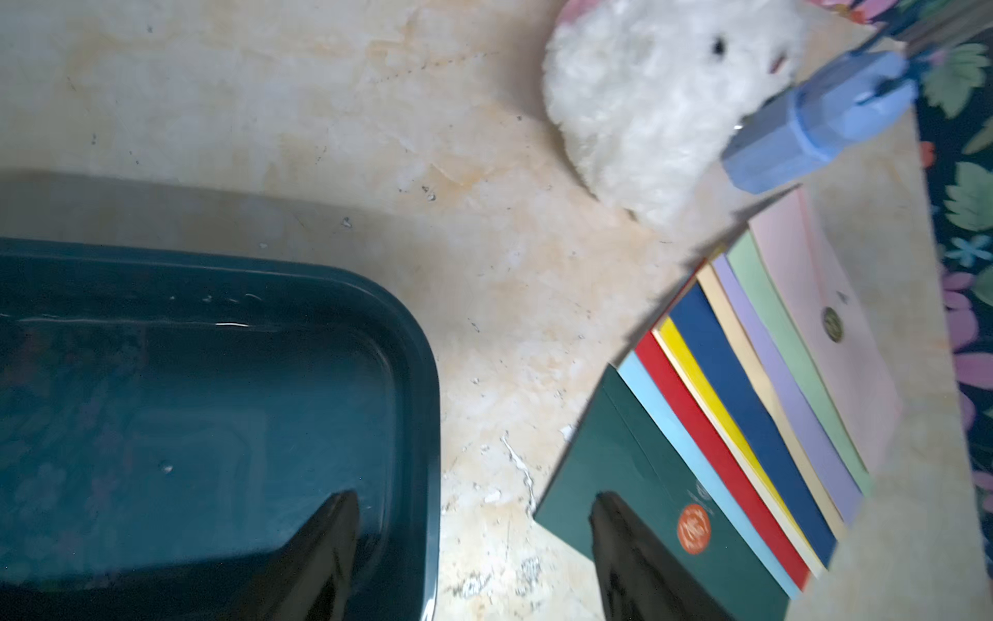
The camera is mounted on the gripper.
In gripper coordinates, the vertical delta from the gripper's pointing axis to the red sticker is 15 centimetres down.
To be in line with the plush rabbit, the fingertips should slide 9 centimetres to the right.
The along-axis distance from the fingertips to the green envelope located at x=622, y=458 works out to 11 centimetres.
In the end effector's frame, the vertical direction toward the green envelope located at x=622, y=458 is down.
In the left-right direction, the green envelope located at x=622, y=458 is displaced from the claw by 10 centimetres to the right.
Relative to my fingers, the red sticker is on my right.
